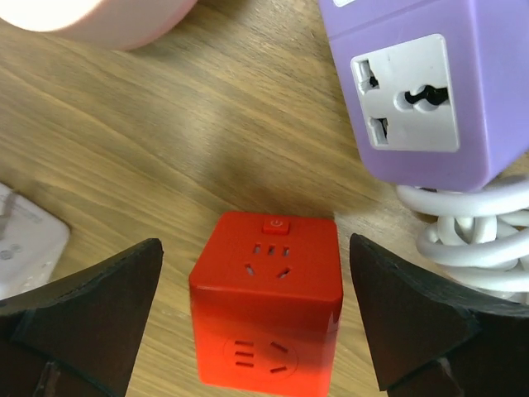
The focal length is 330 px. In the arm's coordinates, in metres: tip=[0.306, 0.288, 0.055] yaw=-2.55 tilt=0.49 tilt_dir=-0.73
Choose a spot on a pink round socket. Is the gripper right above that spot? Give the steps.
Pink round socket: pixel (107, 24)
Spot straight below the gripper: (254, 243)
Offset right in the picture ~ -0.036 m
Offset up in the picture ~ 0.087 m
Picture right, in the arm's axes = (cos(yaw), sin(yaw)) = (cos(-2.55), sin(-2.55)) = (-0.830, -0.558)
Picture up, in the arm's axes = (-sin(yaw), cos(yaw)) = (0.558, -0.830)
Move = offset right * picture right + offset up * picture up = -0.036 * (-0.830, -0.558) + 0.087 * (0.558, -0.830) = (0.078, -0.052) m
Goal = tip + move = (0.306, 0.288) + (0.078, -0.052) = (0.384, 0.236) m
Distance to move = sqrt(0.078**2 + (-0.052)**2) = 0.094 m
Lined up (within 0.02 m)? 0.094 >= 0.02, so no
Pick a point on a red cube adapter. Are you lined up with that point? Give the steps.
Red cube adapter: pixel (265, 279)
Spot straight below the gripper: (254, 243)
Offset right in the picture ~ 0.009 m
Offset up in the picture ~ 0.001 m
Picture right, in the arm's axes = (cos(yaw), sin(yaw)) = (cos(-2.55), sin(-2.55)) = (-0.830, -0.558)
Picture up, in the arm's axes = (-sin(yaw), cos(yaw)) = (0.558, -0.830)
Move = offset right * picture right + offset up * picture up = 0.009 * (-0.830, -0.558) + 0.001 * (0.558, -0.830) = (-0.007, -0.006) m
Goal = tip + move = (0.306, 0.288) + (-0.007, -0.006) = (0.299, 0.282) m
Distance to move = sqrt((-0.007)**2 + (-0.006)**2) = 0.009 m
Lined up (within 0.02 m)? 0.009 < 0.02, so yes
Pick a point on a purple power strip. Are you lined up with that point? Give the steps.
Purple power strip: pixel (483, 33)
Spot straight below the gripper: (254, 243)
Offset right in the picture ~ 0.065 m
Offset up in the picture ~ 0.082 m
Picture right, in the arm's axes = (cos(yaw), sin(yaw)) = (cos(-2.55), sin(-2.55)) = (-0.830, -0.558)
Picture up, in the arm's axes = (-sin(yaw), cos(yaw)) = (0.558, -0.830)
Move = offset right * picture right + offset up * picture up = 0.065 * (-0.830, -0.558) + 0.082 * (0.558, -0.830) = (-0.008, -0.104) m
Goal = tip + move = (0.306, 0.288) + (-0.008, -0.104) = (0.298, 0.184) m
Distance to move = sqrt((-0.008)**2 + (-0.104)**2) = 0.104 m
Lined up (within 0.02 m)? 0.104 >= 0.02, so no
